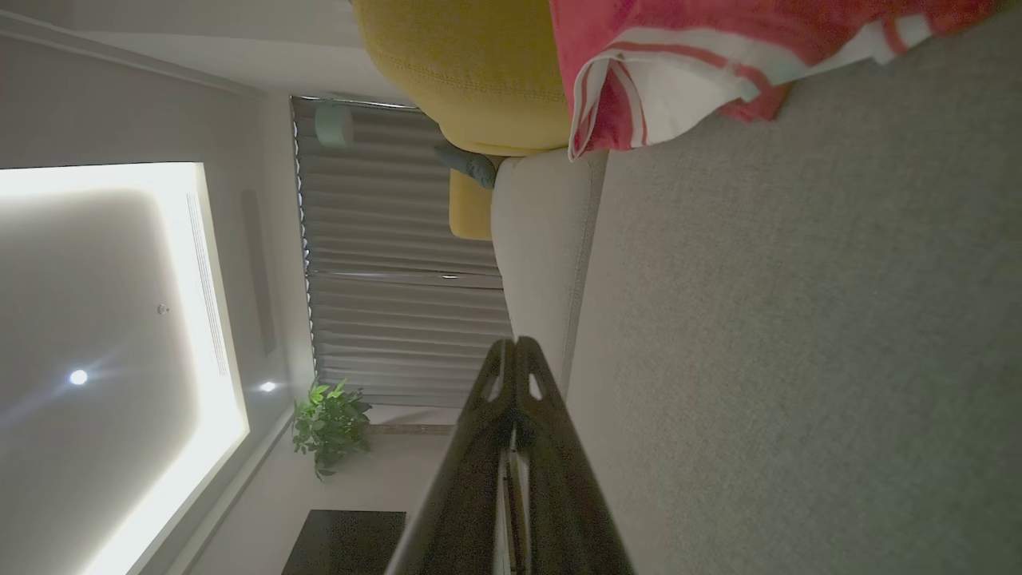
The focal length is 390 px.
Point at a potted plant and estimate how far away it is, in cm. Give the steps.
Position in the image: (329, 423)
Endpoints: (329, 475), (333, 387)
Size in pixels = √((333 − 329)² + (475 − 387)²) = 88 px
Actual size ≈ 76.7 cm
Distance = focal length × actual size ÷ size in pixels = 390 × 76.7 ÷ 88 = 339.9 cm
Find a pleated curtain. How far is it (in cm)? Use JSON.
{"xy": [399, 263], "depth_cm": 382.2}
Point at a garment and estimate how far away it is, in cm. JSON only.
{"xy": [678, 55], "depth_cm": 14.0}
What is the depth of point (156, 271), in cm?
243.3
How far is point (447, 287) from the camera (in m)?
3.93
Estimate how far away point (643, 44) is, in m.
0.16
